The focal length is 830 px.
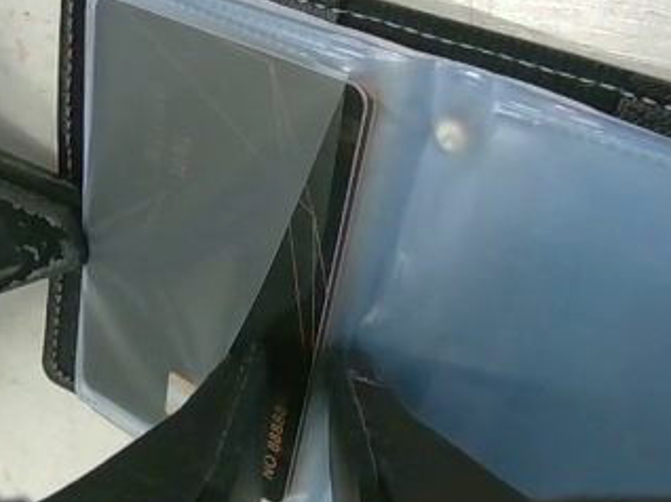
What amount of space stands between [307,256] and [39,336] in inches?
3.49

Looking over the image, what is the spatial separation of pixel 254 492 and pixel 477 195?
56 mm

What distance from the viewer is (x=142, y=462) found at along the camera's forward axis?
0.09 meters

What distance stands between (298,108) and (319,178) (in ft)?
0.04

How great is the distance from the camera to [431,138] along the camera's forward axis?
0.13m

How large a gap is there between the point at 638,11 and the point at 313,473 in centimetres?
9.8

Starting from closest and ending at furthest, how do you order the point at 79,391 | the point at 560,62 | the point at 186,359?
the point at 560,62 < the point at 186,359 < the point at 79,391

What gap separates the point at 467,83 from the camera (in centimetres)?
12.2

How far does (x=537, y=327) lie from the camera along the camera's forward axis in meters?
0.13

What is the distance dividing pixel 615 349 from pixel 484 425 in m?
0.03

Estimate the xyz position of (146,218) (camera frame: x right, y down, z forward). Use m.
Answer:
(-0.035, -0.006, 0.154)

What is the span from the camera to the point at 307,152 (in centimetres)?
13.3

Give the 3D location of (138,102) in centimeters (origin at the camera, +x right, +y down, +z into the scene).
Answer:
(-3.5, -2.6, 14.5)

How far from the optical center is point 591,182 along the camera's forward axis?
0.12m

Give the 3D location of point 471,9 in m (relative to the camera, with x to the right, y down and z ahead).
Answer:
(0.020, -0.036, 0.125)

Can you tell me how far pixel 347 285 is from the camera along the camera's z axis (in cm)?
13.9

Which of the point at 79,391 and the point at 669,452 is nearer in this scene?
the point at 669,452

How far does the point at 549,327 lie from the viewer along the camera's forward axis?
125 millimetres

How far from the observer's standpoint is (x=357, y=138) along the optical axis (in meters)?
0.13

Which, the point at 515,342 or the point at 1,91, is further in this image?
the point at 1,91

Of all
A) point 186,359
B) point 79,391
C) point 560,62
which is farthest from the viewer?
point 79,391

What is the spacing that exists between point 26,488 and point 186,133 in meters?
0.13

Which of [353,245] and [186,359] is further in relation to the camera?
[186,359]
